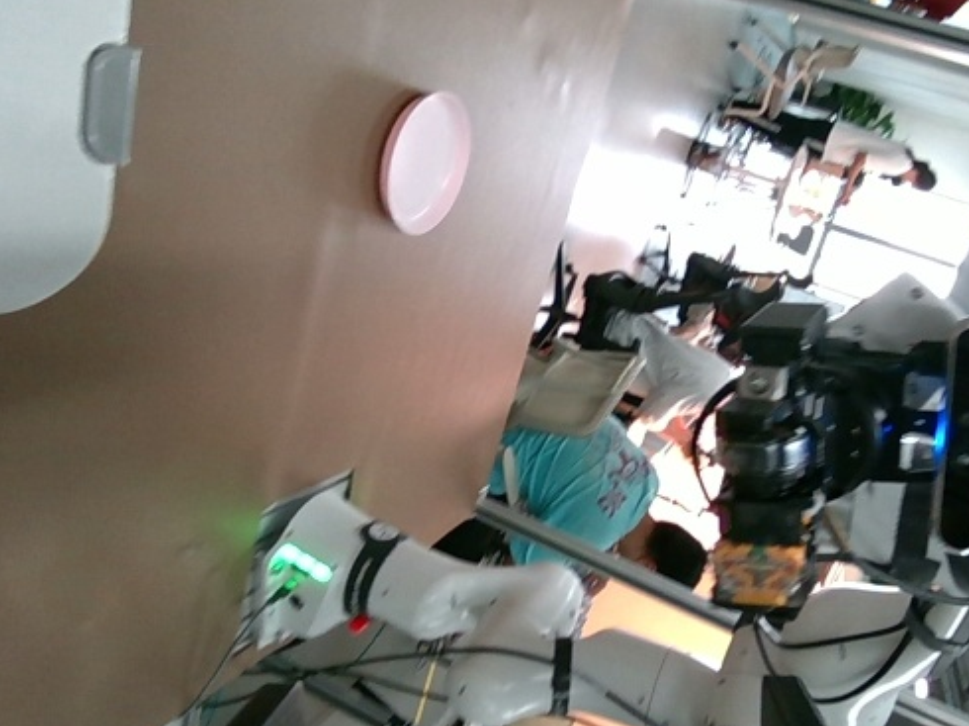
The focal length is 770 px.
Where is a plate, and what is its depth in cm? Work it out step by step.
Pixel: (426, 159)
Endpoints: (402, 230), (448, 93)
Apparent size = √((448 - 402)² + (230 - 93)²) = 145 px
Real size ≈ 18.0 cm
Distance = focal length · real size / apparent size = 770 · 18.0 / 145 = 95.6 cm
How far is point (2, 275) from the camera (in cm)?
41.8
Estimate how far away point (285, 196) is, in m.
0.78
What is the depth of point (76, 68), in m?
0.40
